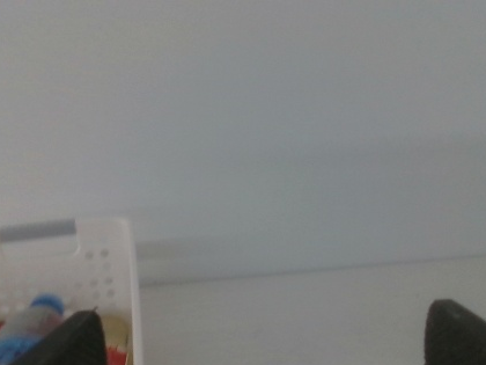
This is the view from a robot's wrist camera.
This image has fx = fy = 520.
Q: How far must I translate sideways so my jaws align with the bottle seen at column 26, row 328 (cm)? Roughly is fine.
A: left 20
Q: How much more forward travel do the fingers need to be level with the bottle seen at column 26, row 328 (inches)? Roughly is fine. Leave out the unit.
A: 12
